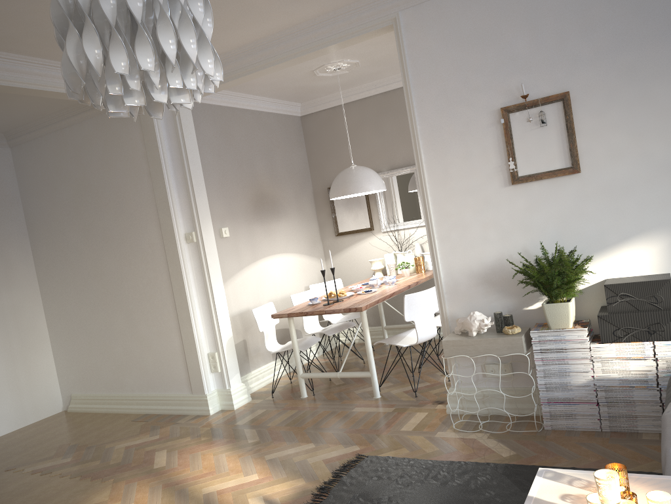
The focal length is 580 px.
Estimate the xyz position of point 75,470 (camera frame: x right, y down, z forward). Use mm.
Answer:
(-1828, 1469, 4077)

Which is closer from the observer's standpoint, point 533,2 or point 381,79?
point 533,2

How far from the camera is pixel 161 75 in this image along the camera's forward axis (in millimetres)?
1279

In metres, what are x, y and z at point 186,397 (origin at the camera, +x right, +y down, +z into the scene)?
(-1.28, 1.17, 4.98)

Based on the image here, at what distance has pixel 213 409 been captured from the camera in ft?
16.0

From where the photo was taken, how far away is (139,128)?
4.84 m

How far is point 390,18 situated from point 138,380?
12.3 feet

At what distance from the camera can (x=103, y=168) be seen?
16.8 feet

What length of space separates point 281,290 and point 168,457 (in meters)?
2.30

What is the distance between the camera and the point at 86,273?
542cm

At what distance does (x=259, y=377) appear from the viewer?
546 cm

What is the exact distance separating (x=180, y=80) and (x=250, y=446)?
125 inches

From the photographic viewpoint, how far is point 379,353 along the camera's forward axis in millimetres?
5998

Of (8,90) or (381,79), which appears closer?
(8,90)

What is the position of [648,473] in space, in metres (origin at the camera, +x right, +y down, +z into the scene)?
(1.46, 0.99, 2.71)

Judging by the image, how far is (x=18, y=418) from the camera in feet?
18.0

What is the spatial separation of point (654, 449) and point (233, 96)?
176 inches

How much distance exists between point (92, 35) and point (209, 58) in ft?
0.80

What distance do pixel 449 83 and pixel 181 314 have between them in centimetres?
283

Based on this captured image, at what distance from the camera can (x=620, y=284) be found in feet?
10.3

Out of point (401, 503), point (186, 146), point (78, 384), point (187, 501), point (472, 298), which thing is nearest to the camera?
point (401, 503)

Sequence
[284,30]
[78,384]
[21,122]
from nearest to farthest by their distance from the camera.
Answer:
[284,30], [21,122], [78,384]

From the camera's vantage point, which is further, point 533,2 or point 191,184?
point 191,184
